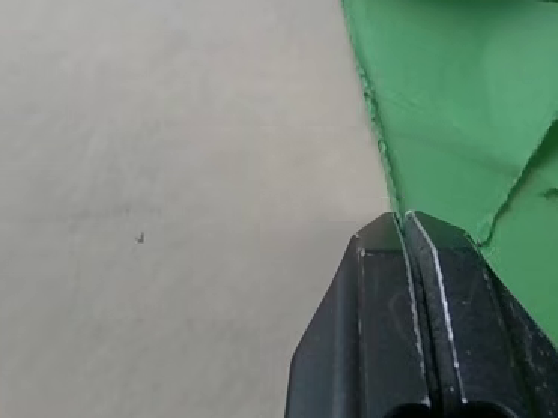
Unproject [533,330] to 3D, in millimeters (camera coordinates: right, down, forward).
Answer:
(30, 14, 67)

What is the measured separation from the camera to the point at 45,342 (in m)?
0.101

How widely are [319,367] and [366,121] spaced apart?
61 mm

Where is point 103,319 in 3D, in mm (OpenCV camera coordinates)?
(-29, 18, 102)

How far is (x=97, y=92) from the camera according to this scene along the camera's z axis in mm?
120

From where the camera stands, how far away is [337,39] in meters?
0.121

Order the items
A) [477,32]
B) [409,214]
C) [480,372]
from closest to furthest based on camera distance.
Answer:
[480,372], [409,214], [477,32]

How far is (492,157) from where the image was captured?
4.08 inches

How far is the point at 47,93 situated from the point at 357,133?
61mm

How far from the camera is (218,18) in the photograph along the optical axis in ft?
0.411

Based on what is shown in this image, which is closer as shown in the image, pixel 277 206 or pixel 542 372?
pixel 542 372

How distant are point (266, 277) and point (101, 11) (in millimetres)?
68

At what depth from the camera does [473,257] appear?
7.7 cm

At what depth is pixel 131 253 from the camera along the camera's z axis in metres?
0.106

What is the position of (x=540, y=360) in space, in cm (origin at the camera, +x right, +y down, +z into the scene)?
(2.9, 1.7, 6.3)

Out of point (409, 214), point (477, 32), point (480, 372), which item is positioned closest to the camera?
point (480, 372)

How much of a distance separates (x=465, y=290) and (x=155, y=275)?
5.6 cm

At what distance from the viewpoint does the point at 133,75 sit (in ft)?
0.397

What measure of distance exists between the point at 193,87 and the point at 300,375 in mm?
70

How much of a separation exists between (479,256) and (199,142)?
5.8 cm

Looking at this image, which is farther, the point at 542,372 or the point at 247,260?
the point at 247,260

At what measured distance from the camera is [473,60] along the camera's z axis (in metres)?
0.112

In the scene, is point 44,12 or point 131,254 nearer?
point 131,254
